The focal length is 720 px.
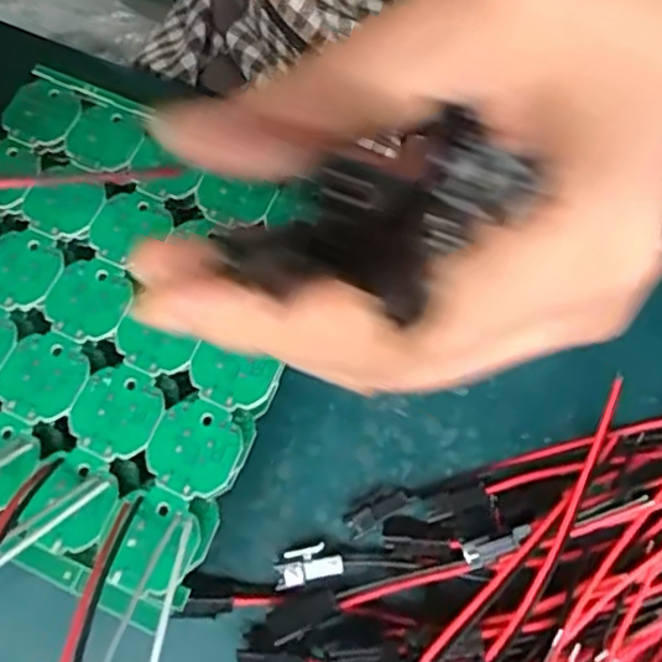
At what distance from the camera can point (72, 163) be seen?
20.5 cm

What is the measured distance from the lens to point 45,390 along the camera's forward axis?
18.8cm

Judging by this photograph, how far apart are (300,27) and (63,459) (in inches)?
10.22

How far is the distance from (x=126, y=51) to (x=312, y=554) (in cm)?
102.7

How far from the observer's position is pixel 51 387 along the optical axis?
0.617ft

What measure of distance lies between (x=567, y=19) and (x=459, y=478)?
134 mm

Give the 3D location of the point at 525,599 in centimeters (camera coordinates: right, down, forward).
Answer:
(4.8, 6.5, 19.3)

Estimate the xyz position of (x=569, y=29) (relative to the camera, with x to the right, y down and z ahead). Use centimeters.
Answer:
(4.7, -5.9, 13.3)

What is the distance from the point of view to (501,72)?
0.427ft

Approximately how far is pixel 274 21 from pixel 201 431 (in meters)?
0.27

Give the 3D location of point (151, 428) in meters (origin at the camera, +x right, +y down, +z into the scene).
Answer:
(-0.045, 0.023, 0.186)

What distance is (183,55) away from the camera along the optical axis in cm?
38.2

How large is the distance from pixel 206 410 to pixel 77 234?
6.2 cm

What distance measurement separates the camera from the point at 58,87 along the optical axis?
211mm

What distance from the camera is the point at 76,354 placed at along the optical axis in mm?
191

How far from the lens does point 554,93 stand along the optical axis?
0.13 m

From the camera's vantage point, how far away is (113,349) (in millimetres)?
191

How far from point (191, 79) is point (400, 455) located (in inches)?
10.03
